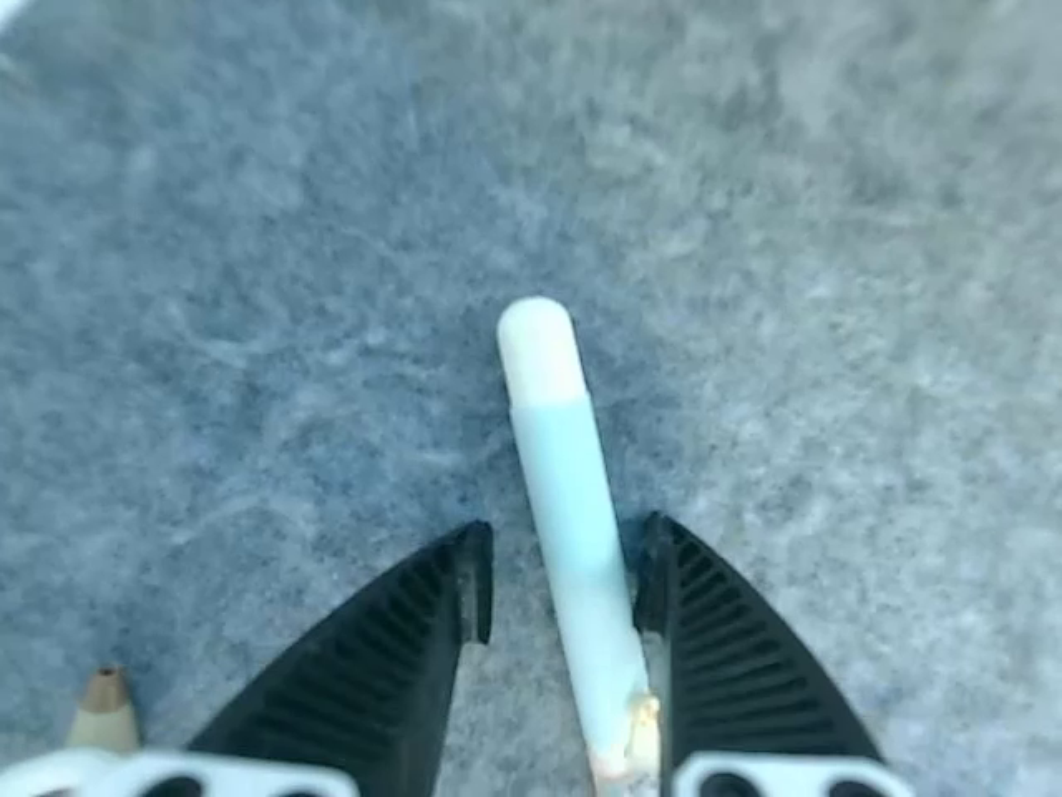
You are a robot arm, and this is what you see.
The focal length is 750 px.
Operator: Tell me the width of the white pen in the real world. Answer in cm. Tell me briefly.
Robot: roughly 1.3 centimetres
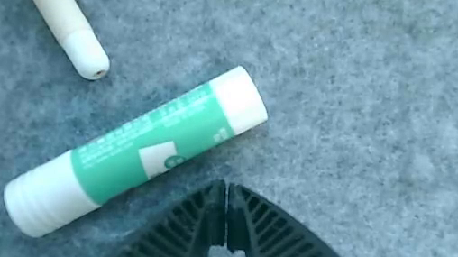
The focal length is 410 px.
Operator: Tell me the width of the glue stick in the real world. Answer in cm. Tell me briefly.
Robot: roughly 1.9 centimetres
